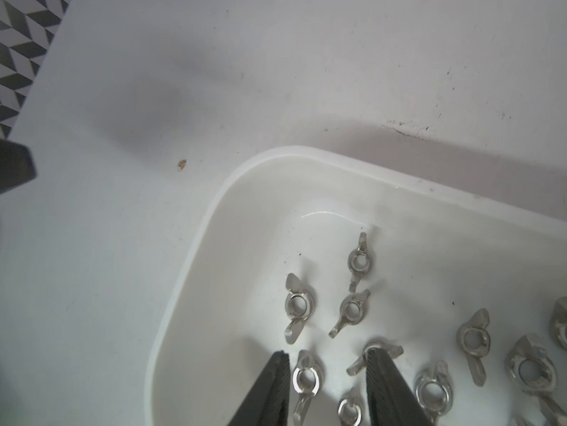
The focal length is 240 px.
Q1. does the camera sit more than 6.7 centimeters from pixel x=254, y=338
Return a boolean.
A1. True

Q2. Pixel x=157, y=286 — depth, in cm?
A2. 21.8 centimeters

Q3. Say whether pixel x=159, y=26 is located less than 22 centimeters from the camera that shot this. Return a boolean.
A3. False

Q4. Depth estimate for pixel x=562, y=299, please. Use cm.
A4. 11.0 centimeters

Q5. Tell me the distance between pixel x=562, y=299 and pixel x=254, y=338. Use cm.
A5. 17.8 centimeters

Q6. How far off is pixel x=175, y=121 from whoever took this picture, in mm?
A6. 246 millimeters

